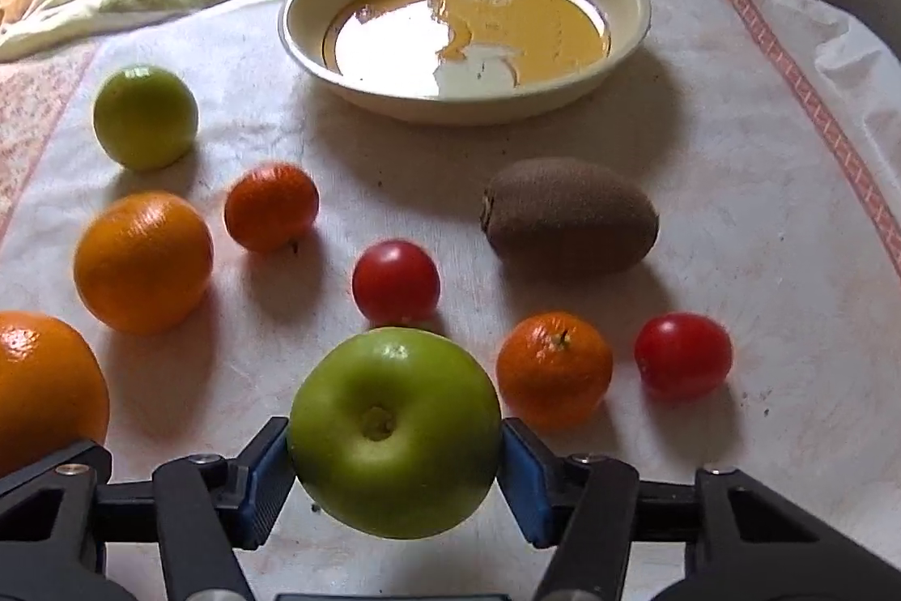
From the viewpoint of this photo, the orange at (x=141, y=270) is 0.212 m away.
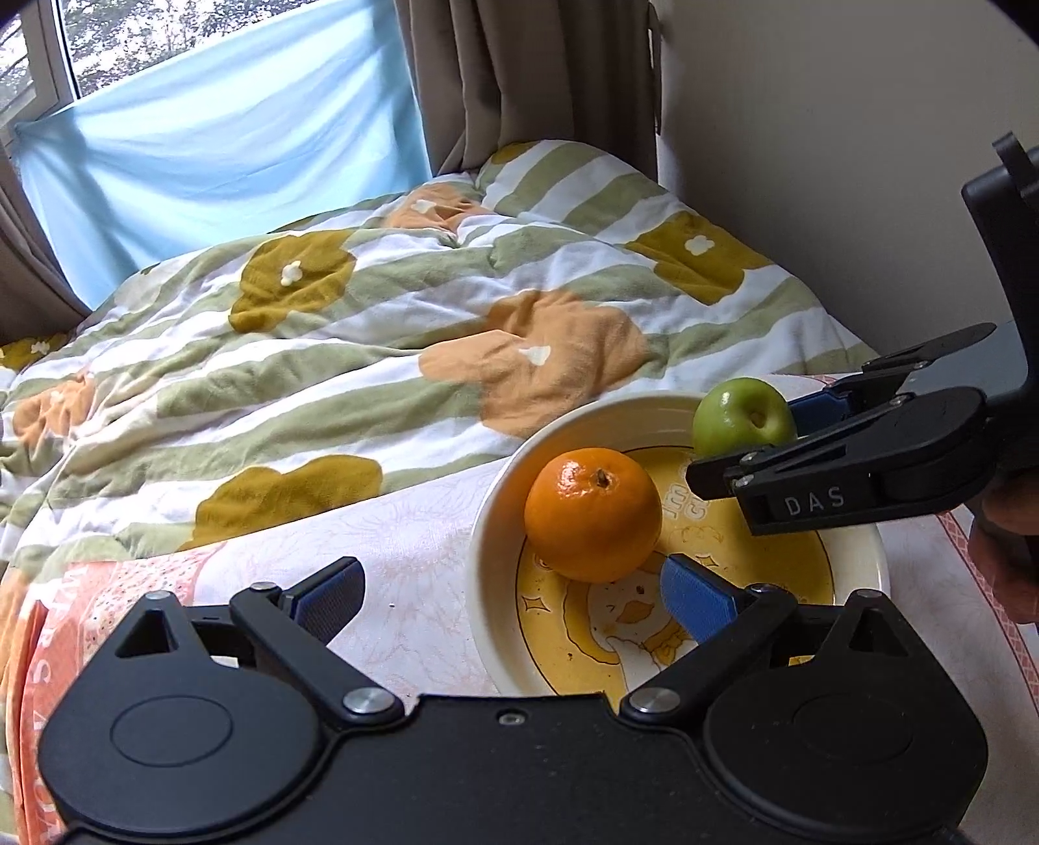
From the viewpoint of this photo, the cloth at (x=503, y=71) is 0.786 m away.
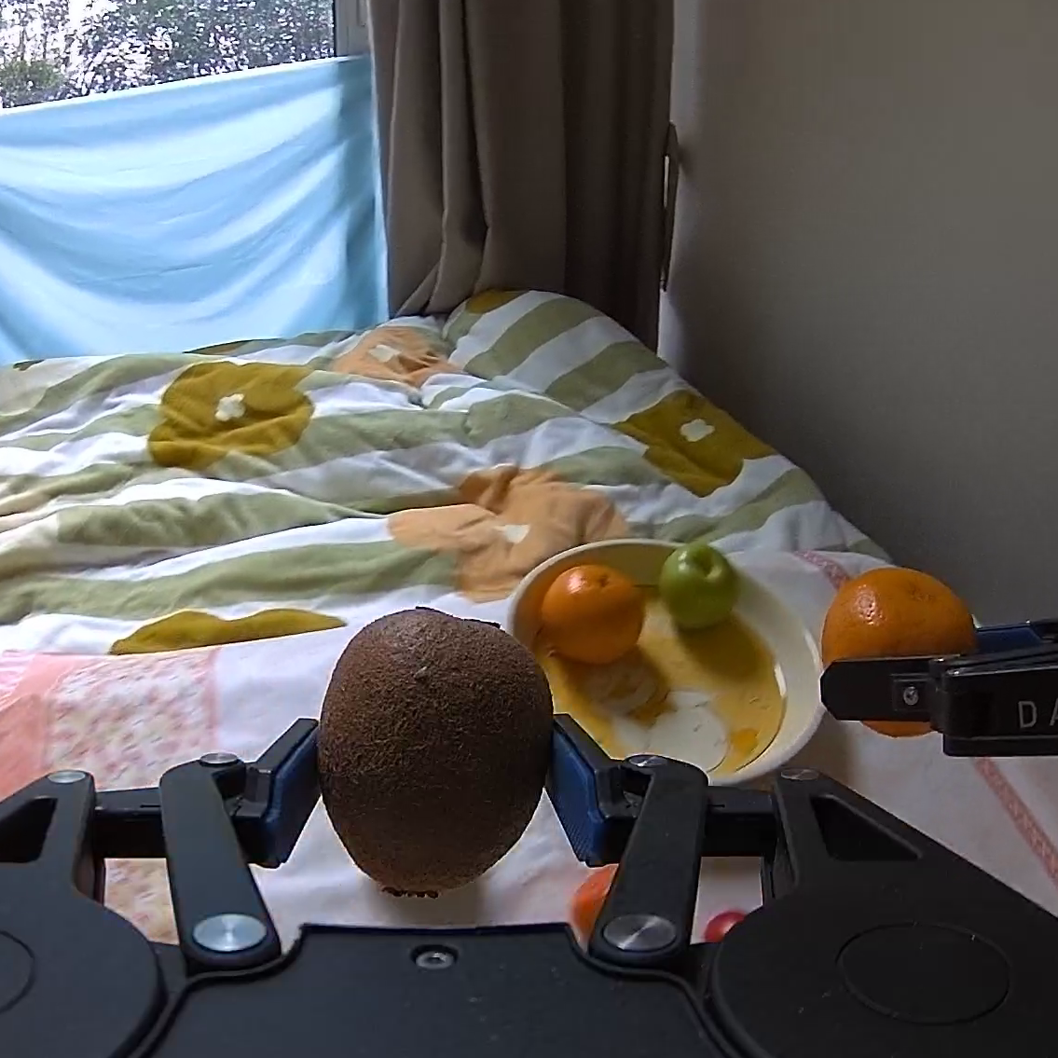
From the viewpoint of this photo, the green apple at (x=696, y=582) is 0.408 m away.
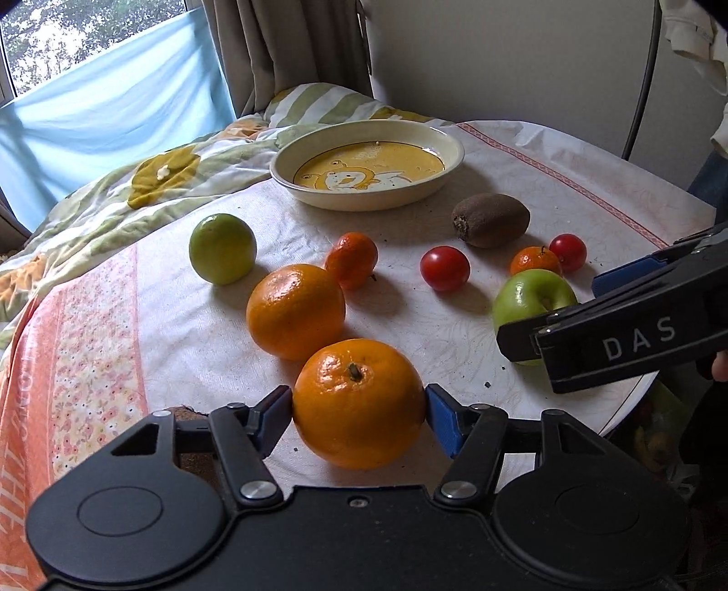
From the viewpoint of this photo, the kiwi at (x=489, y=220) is 0.228 m away.
